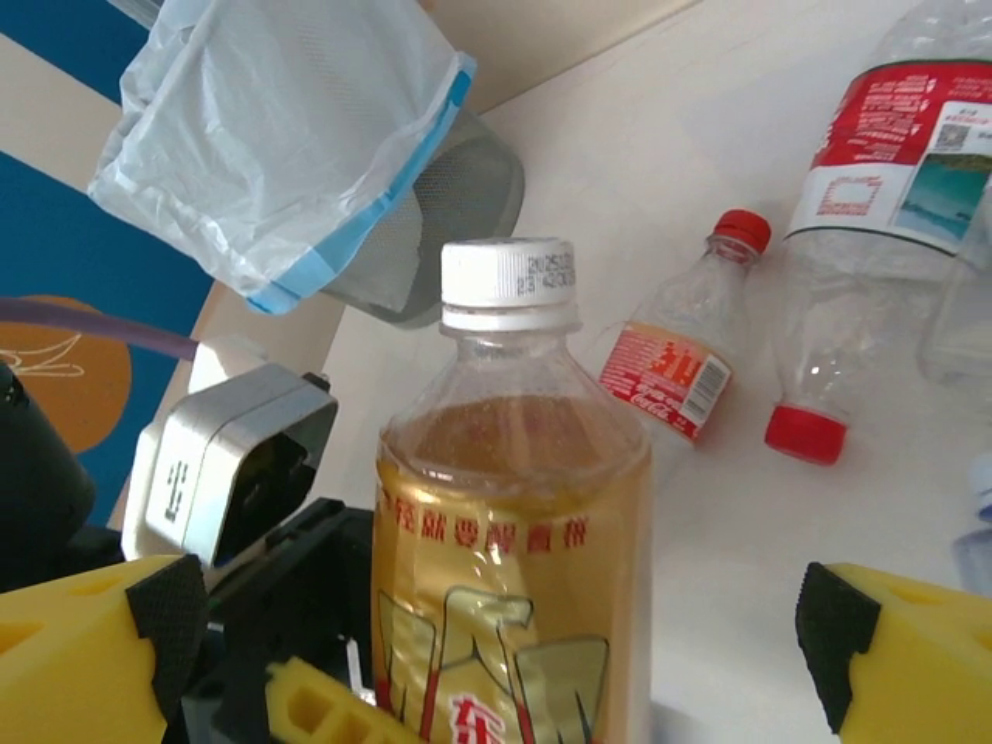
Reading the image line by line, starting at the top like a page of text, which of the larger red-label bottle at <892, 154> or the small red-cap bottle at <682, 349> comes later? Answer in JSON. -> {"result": "the small red-cap bottle"}
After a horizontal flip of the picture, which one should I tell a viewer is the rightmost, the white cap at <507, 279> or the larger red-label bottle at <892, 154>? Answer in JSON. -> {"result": "the white cap"}
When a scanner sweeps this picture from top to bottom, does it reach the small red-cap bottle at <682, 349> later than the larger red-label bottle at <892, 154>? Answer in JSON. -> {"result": "yes"}
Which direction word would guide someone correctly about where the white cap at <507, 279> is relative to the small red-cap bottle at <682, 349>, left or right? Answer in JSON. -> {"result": "left"}
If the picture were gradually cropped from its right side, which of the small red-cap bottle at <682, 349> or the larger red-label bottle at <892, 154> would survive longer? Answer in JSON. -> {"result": "the small red-cap bottle"}
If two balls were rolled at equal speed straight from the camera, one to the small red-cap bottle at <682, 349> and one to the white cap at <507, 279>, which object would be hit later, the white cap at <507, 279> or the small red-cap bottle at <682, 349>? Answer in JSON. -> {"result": "the small red-cap bottle"}
